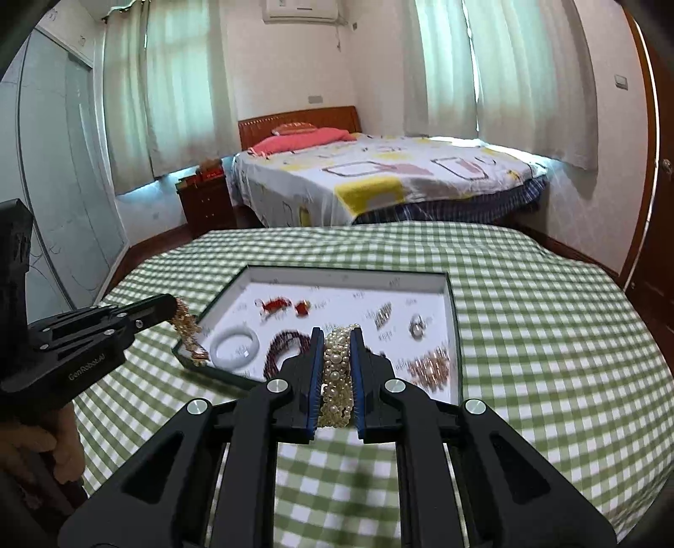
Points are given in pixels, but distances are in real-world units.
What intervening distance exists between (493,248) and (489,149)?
4.299 ft

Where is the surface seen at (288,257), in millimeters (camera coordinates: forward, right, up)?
(512, -97, 29)

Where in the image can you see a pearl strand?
(337, 379)

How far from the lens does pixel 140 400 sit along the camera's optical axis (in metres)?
0.23

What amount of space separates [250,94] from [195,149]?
0.80m

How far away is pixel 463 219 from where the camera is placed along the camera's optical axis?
0.92 m

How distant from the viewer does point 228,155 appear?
2.14m

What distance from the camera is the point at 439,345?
281 mm

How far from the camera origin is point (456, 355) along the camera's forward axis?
0.24 m

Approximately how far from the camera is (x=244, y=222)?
7.280ft

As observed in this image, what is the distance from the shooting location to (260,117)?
2.18 m

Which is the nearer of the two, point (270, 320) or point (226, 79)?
point (270, 320)

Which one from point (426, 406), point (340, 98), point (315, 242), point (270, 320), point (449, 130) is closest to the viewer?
point (426, 406)

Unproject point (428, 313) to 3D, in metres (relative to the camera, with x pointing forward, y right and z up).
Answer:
(0.329, 0.122, -0.056)

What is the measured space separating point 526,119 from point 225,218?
2453 millimetres

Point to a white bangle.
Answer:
(234, 345)

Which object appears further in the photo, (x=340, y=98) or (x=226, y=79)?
(x=340, y=98)

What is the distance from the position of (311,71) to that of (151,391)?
10.065 ft

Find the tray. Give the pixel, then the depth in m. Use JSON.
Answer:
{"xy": [456, 337], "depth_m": 0.250}

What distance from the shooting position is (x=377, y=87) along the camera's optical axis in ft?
7.11
